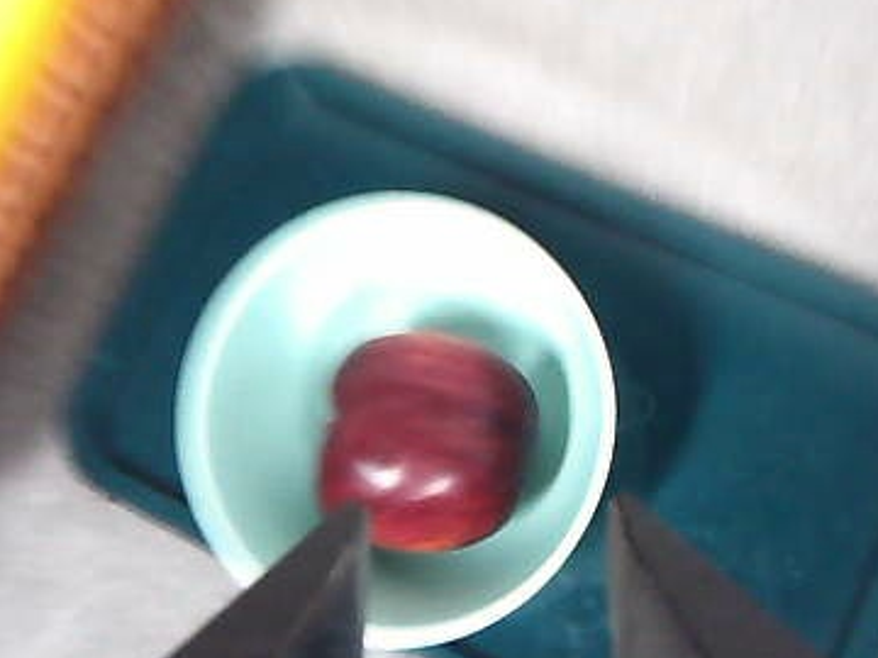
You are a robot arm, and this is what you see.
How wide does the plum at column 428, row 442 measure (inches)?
around 2.2 inches
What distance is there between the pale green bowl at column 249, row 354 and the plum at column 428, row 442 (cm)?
around 6.5 centimeters
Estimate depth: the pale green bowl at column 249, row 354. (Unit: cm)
around 32.8 centimeters
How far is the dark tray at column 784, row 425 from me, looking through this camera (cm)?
around 33.3 centimeters
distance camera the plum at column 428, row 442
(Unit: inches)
around 11.8 inches
